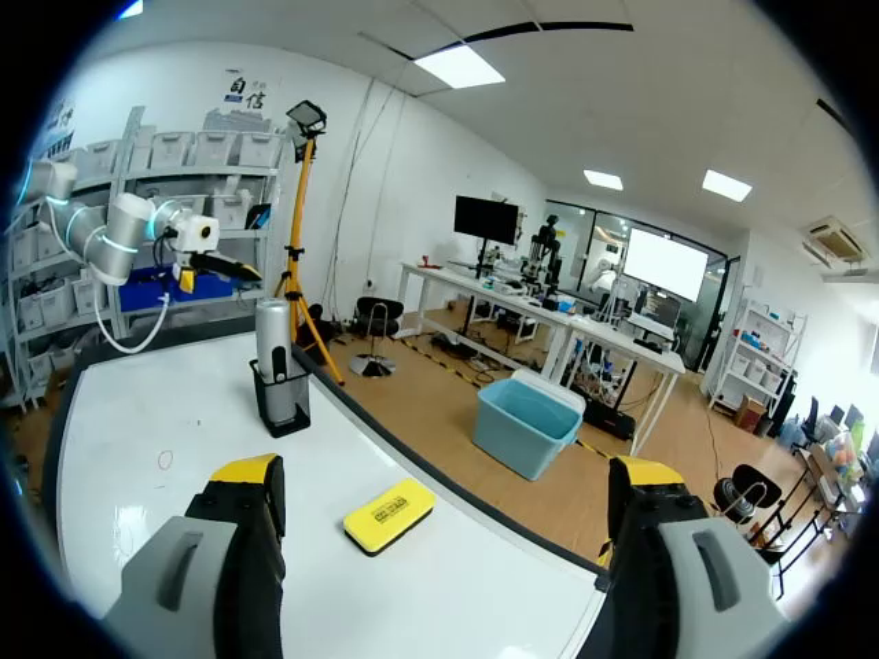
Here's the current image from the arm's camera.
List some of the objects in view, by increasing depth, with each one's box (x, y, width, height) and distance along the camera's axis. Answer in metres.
- yellow whiteboard eraser: [343, 479, 92, 77], 0.250 m
- silver cylinder: [255, 298, 38, 85], 0.318 m
- black mesh pen holder: [249, 360, 61, 78], 0.356 m
- white storage bin: [239, 132, 43, 35], 1.249 m
- white storage bin: [210, 195, 43, 34], 1.296 m
- light blue plastic bin: [474, 379, 108, 102], 1.331 m
- white projection screen: [624, 229, 83, 73], 1.475 m
- yellow tripod: [275, 136, 70, 248], 1.794 m
- black monitor: [455, 195, 63, 49], 2.357 m

